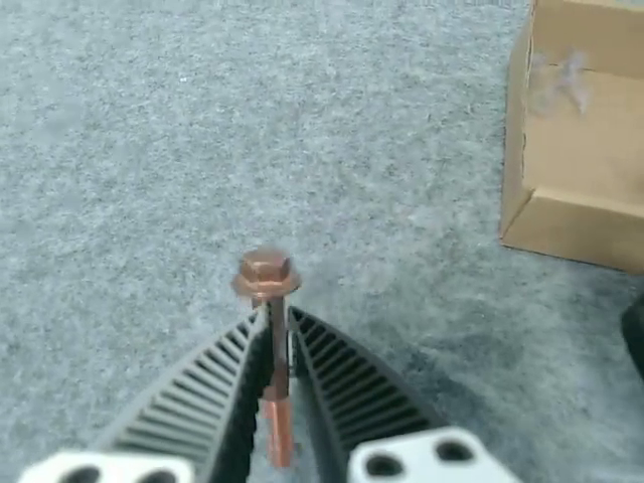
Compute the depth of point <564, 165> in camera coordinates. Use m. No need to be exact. 0.22m
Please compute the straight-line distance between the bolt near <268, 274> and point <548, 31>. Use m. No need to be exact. 0.23m
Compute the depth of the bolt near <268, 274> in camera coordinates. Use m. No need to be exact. 0.11m
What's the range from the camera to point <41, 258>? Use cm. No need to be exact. 21cm
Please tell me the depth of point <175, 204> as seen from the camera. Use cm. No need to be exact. 22cm
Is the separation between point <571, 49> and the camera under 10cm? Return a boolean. False
